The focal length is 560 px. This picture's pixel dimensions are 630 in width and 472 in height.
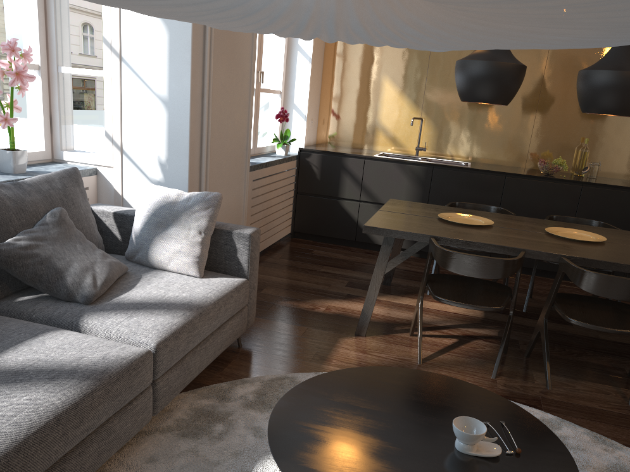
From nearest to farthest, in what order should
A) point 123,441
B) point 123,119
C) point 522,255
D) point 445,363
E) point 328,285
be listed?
point 123,441
point 522,255
point 445,363
point 123,119
point 328,285

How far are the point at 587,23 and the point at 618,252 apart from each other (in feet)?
9.62

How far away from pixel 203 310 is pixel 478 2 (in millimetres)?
2122

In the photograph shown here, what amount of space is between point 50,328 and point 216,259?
1037mm

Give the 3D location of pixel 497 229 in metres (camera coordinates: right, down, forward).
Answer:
(1.14, -0.04, 3.48)

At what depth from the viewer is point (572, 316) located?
114 inches

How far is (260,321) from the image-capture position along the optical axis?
11.3 feet

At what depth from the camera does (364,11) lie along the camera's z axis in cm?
83

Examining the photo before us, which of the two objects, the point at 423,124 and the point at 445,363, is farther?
the point at 423,124

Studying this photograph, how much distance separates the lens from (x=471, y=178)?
5.01 m

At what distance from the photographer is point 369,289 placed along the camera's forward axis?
333 centimetres

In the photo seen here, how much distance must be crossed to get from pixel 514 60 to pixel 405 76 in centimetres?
247

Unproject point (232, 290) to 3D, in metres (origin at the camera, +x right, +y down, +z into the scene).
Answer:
(-0.41, 0.27, 2.79)

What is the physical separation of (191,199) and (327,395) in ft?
5.05

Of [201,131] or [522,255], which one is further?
[201,131]

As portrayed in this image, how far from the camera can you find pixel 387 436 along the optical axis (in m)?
1.52

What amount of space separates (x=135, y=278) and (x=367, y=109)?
3754mm

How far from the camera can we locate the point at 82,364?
1.86 m

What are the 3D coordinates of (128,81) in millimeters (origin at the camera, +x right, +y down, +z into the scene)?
(-1095, -901, 3361)

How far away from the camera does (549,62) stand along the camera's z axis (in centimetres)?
530

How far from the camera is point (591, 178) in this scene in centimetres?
512

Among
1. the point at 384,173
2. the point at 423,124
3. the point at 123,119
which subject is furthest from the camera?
the point at 423,124

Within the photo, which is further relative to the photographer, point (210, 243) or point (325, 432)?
point (210, 243)
